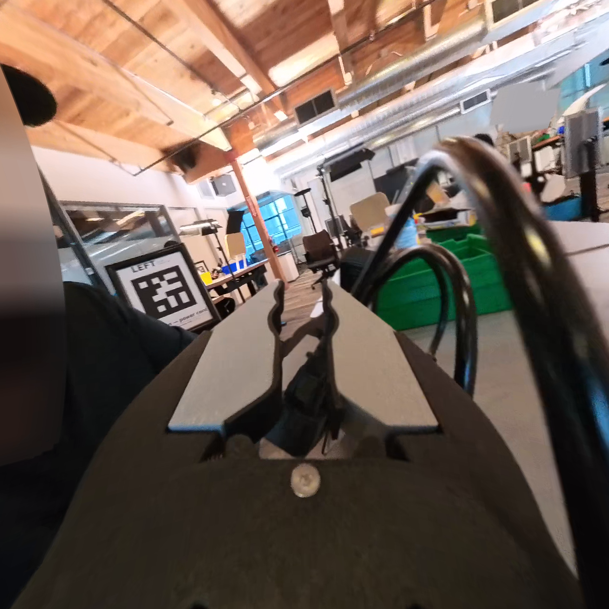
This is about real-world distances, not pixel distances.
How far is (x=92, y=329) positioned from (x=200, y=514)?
0.420 meters

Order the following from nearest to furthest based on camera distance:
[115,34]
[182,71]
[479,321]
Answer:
1. [479,321]
2. [115,34]
3. [182,71]

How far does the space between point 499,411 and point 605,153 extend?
6620mm

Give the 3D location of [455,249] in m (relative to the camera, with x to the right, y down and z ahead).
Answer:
(0.345, -0.126, 0.582)

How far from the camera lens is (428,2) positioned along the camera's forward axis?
9.712 ft

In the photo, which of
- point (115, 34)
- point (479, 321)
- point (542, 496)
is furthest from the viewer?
point (115, 34)

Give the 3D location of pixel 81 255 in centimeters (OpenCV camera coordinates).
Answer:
(-103.3, -22.5, 118.1)

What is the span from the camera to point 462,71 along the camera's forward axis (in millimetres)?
4579

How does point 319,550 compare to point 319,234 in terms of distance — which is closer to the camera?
point 319,550

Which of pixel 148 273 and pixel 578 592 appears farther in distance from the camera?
pixel 148 273

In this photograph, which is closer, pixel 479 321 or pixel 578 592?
pixel 578 592

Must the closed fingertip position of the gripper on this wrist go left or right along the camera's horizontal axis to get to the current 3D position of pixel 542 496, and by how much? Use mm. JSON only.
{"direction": "right", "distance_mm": 166}

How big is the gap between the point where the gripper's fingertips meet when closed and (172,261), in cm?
85.5

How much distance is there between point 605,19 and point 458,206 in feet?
21.418

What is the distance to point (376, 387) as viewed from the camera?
0.073m

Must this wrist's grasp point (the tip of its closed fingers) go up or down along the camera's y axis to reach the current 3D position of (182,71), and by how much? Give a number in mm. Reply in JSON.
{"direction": "up", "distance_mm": 2896}

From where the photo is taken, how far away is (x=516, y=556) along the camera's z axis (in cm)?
4.1

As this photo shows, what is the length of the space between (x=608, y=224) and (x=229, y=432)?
960 mm

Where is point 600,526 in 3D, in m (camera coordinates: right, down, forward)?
(0.048, 0.036, 0.041)

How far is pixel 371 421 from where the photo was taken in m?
0.065

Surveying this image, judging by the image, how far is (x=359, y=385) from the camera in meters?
0.074

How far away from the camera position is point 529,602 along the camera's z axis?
37 mm

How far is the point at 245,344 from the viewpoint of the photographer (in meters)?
0.088

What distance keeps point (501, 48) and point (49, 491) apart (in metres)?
7.094

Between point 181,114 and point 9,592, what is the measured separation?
4.912 m

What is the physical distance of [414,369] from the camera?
3.11 inches

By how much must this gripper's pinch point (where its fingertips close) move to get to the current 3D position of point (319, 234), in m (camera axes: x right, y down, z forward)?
(0.258, -1.174, 4.208)
